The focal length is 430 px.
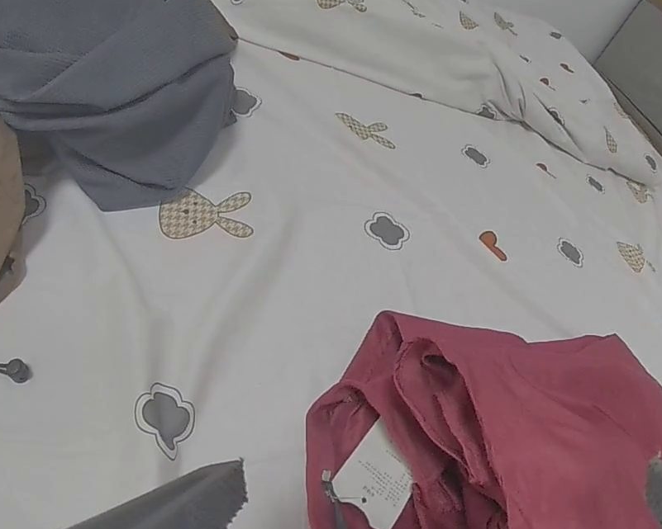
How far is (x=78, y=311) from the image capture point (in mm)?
284

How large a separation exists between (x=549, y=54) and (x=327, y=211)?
922mm

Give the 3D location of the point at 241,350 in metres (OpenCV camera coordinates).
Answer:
(-0.063, 0.059, 0.302)

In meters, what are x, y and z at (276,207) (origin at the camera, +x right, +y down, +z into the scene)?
(-0.051, -0.052, 0.400)

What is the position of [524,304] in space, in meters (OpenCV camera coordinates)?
(0.199, 0.042, 0.414)

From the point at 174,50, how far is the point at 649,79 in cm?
139.3

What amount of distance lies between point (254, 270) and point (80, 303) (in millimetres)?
131

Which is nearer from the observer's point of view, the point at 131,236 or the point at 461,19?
the point at 131,236

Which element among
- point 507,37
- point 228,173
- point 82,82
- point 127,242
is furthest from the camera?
point 507,37

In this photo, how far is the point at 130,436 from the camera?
0.798 feet

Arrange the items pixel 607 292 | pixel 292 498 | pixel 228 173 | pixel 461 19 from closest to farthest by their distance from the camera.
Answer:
pixel 292 498 < pixel 228 173 < pixel 607 292 < pixel 461 19

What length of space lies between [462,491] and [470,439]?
0.173 ft

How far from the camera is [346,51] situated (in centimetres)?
61.8

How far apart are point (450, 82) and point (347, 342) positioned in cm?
51.2

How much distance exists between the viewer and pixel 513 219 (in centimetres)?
51.1

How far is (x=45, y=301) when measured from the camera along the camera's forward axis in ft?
0.92

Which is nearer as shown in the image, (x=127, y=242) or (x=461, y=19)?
(x=127, y=242)

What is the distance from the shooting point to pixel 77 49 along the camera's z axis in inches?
11.11

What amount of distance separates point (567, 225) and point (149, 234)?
51.9 centimetres

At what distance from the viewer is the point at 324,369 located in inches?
12.28

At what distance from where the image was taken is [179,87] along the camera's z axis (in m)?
0.33

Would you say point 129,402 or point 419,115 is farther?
point 419,115

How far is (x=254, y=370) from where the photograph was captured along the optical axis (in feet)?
0.97
